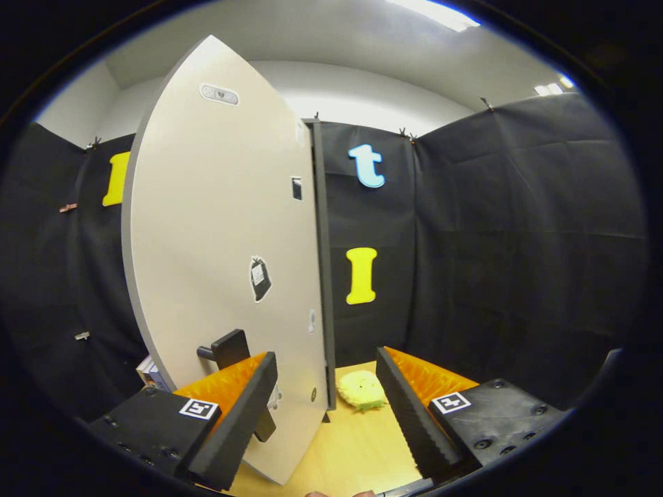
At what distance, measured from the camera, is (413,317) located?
1026 mm

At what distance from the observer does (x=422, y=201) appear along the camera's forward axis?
99.3 centimetres

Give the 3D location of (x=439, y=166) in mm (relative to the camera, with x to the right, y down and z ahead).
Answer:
(491, -428, 884)

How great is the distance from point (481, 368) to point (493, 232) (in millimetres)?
628

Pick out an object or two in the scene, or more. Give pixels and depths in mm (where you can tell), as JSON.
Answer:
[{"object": "wooden table", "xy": [351, 449]}, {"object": "fuzzy yellow shoe", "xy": [362, 391], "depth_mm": 567}, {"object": "pale shoe cabinet door", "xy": [220, 241]}]

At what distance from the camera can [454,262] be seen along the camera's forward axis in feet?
2.793

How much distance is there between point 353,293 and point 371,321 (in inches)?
7.62

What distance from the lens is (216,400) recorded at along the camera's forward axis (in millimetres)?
74

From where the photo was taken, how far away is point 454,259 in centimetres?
85.1

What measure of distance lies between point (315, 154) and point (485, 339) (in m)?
0.919

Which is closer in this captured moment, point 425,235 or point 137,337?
point 137,337

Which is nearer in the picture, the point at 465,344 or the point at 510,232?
the point at 510,232

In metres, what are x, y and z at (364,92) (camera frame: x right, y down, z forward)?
(0.192, -0.979, 0.946)

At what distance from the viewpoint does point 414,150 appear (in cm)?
100.6

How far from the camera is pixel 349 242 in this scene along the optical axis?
0.939 m

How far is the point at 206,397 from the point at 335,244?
2.823 ft

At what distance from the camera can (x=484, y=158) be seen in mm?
664
